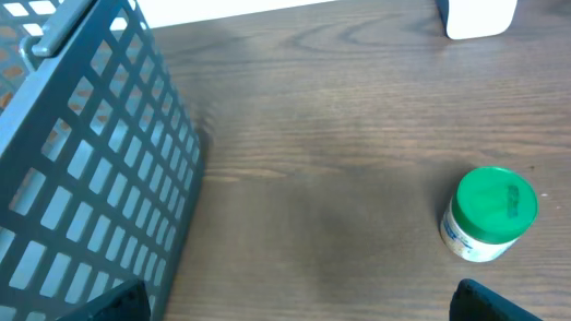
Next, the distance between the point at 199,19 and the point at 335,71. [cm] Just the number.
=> 30
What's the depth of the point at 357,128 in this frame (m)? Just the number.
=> 0.47
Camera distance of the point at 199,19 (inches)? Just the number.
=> 26
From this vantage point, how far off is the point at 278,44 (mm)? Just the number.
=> 585
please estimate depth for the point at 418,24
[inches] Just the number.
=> 22
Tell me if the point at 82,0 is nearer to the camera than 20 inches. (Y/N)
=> Y
